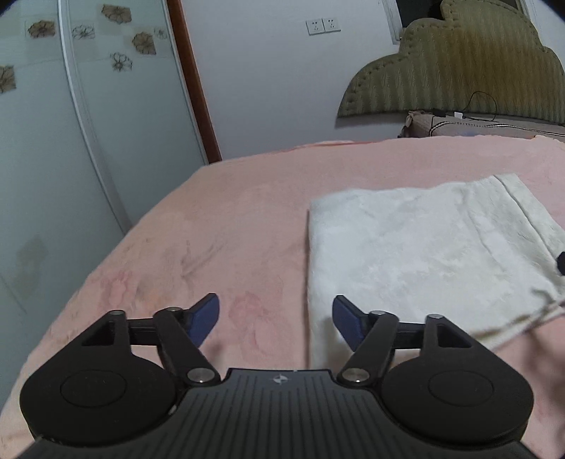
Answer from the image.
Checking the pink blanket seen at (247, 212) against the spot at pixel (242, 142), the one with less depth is the pink blanket seen at (247, 212).
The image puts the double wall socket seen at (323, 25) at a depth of 106 centimeters.
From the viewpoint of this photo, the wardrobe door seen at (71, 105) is 55 centimeters away.
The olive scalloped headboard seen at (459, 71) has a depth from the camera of 97 centimeters.
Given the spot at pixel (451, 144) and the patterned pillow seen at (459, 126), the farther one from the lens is the patterned pillow seen at (459, 126).
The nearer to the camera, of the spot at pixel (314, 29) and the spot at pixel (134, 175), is the spot at pixel (134, 175).
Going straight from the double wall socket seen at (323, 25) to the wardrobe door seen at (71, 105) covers 124 centimeters.
